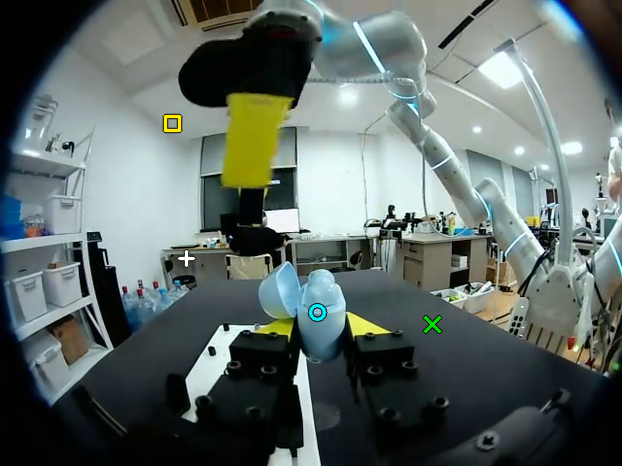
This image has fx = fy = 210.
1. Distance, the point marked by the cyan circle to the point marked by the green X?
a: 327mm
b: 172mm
a
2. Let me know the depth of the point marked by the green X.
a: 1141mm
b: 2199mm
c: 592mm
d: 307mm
d
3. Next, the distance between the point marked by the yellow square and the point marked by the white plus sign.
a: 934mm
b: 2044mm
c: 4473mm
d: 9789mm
b
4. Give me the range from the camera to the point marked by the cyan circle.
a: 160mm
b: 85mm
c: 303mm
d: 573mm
b
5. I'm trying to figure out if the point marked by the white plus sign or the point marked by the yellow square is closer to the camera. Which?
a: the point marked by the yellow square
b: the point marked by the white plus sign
a
